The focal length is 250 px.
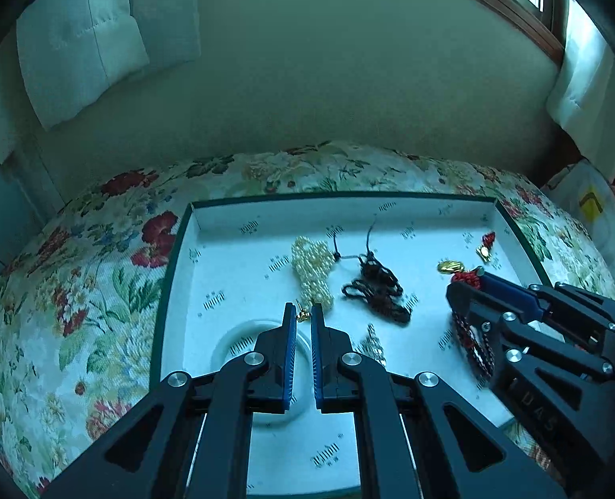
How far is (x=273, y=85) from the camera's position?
31.5 centimetres

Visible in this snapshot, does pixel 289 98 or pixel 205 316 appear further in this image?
pixel 289 98

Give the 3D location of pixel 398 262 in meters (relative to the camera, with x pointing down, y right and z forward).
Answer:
(0.011, 0.079, 0.203)

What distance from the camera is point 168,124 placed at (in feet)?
1.04

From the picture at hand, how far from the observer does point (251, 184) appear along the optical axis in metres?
0.29

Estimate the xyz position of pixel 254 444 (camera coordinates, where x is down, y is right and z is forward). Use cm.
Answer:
(11.8, -3.2, 11.1)

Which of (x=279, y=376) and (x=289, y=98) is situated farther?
(x=289, y=98)

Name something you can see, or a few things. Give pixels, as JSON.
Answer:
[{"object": "white bangle", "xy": [228, 344]}, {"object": "pearl strand", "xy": [314, 269]}, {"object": "small gold earring", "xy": [303, 315]}, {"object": "dark brown cord", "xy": [378, 291]}]

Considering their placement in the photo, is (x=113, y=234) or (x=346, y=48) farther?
(x=346, y=48)

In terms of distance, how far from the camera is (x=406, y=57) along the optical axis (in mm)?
290

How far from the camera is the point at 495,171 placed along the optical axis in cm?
38.6

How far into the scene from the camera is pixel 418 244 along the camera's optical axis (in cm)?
21.7

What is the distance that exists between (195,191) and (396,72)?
1.206ft

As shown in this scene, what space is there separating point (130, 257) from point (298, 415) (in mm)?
207

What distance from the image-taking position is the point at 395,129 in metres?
0.40

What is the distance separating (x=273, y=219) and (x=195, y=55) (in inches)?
9.67

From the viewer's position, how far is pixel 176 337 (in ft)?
0.46

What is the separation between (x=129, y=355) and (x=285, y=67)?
40.2cm
